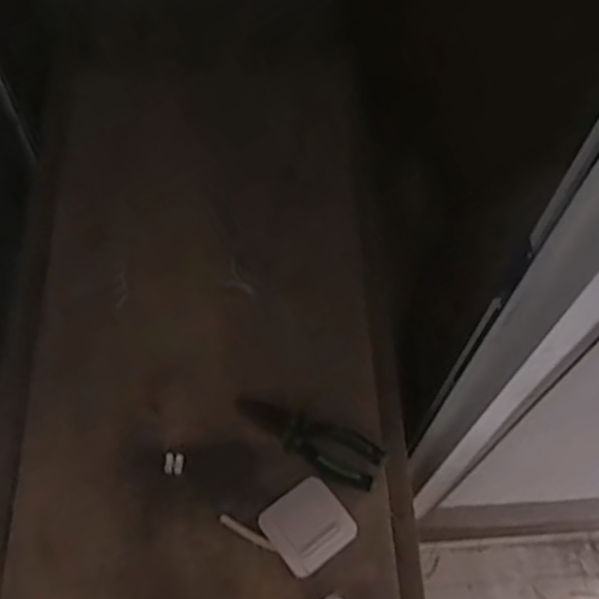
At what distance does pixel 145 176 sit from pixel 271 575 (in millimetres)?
596

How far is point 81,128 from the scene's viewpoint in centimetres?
99.7

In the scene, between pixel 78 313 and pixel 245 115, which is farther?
pixel 245 115

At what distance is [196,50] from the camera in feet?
3.302

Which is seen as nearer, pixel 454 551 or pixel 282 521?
pixel 282 521

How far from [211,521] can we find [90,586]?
0.129 m

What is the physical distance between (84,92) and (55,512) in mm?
609

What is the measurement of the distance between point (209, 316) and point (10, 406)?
242 millimetres

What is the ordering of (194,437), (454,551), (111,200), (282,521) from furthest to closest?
(454,551) > (111,200) > (194,437) > (282,521)

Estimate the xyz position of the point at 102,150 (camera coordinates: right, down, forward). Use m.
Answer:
(-0.282, -0.212, 0.994)

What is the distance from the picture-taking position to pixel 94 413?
0.757 m

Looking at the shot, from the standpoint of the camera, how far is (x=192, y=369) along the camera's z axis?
803mm

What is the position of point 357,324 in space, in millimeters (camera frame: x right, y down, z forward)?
(69, 30, 808)

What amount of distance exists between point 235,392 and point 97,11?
1.990 feet

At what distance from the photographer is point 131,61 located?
3.334ft

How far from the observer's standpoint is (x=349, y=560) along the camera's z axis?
68.1 cm

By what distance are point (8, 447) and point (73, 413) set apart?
0.079 m

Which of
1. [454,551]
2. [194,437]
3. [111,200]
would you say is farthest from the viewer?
[454,551]

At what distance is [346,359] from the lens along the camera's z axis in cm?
79.4

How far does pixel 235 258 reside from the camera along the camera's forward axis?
88.0 cm

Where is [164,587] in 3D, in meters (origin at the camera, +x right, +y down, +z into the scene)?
(-0.132, 0.283, 0.670)

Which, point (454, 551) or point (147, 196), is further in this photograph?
point (454, 551)

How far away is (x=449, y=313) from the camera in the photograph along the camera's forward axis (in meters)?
0.998
